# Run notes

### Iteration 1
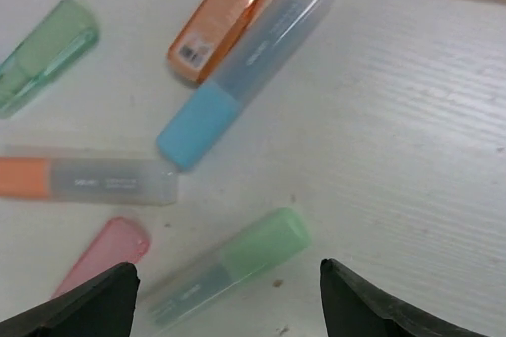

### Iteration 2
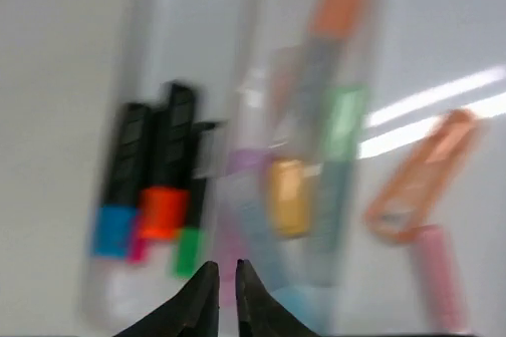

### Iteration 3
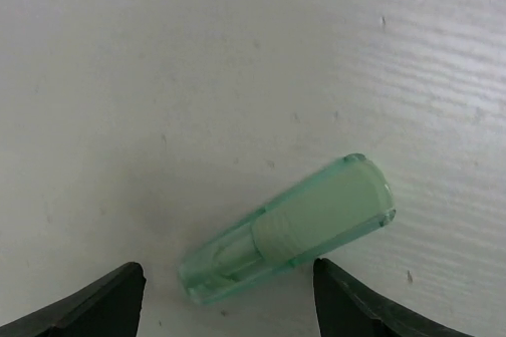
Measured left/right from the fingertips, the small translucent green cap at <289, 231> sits 0.9 inches to the right.
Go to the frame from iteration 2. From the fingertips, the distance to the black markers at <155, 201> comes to 4.8 inches.
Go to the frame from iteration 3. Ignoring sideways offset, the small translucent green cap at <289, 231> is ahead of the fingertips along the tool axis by 0.5 inches.
